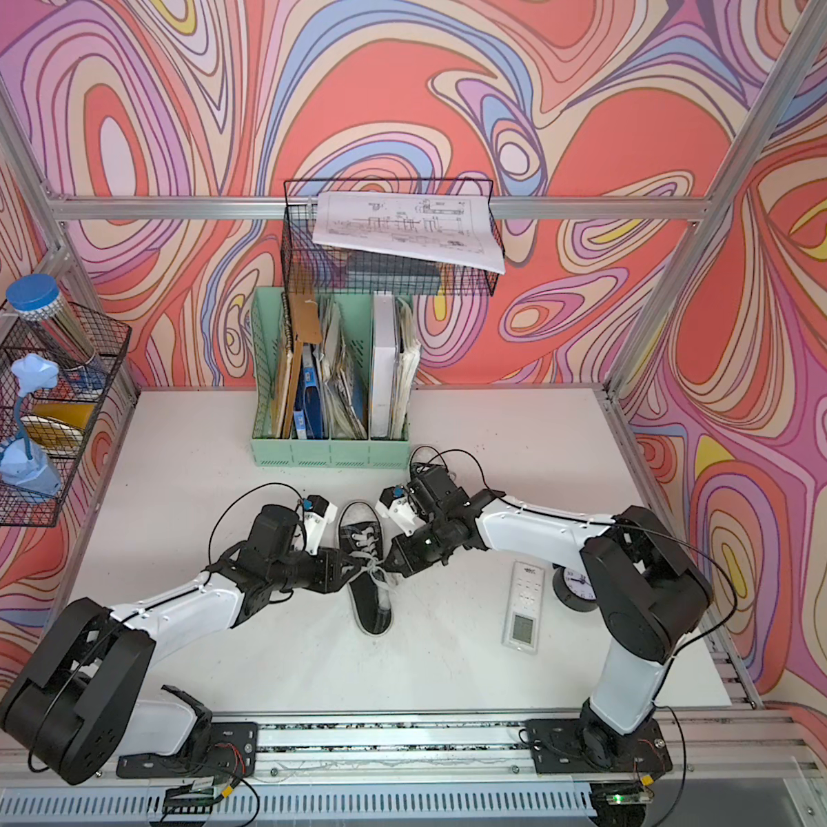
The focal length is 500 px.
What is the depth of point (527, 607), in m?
0.873
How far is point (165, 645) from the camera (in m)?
0.499
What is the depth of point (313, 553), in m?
0.788
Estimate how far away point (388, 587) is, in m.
0.869
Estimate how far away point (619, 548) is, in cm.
53.6
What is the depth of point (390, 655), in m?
0.842
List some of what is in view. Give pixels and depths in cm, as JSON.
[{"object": "green perforated file organizer", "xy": [267, 451], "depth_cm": 104.0}, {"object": "white remote control", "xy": [522, 617], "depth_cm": 85.9}, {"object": "white book in organizer", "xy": [380, 427], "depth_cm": 109.8}]
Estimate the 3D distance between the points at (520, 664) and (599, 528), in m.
0.415
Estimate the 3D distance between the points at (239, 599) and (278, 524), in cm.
11.1
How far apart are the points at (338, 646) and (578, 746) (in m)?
0.386
